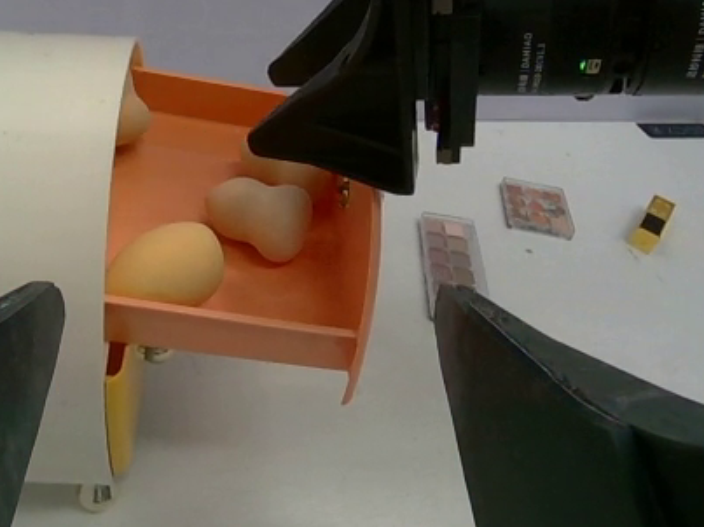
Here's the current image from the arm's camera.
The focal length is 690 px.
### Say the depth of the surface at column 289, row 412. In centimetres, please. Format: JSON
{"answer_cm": 49.3}

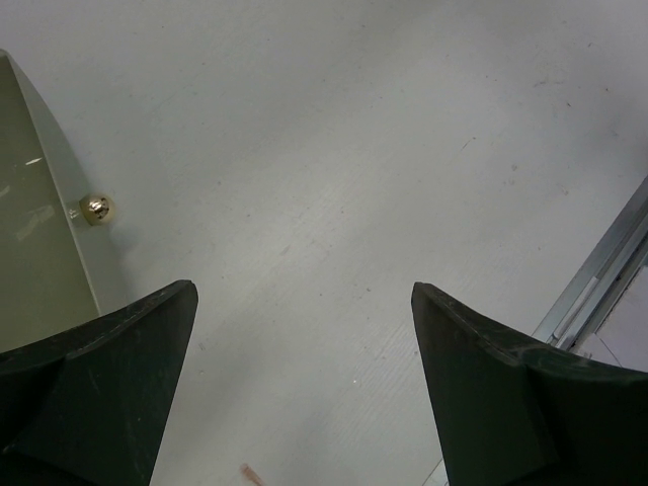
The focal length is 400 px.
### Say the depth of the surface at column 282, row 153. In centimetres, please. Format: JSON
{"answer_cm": 36.0}

